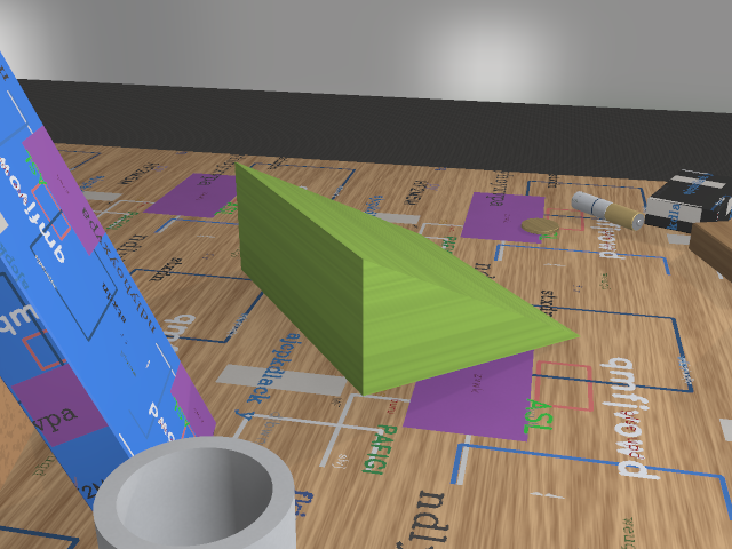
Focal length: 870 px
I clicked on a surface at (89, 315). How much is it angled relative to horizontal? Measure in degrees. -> 67
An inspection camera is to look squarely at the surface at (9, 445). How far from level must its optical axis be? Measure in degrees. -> 0
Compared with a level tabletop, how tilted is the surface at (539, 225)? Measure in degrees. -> 1
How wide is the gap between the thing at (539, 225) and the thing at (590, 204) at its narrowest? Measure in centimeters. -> 2.5
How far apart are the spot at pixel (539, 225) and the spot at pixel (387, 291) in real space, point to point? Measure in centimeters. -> 19.1
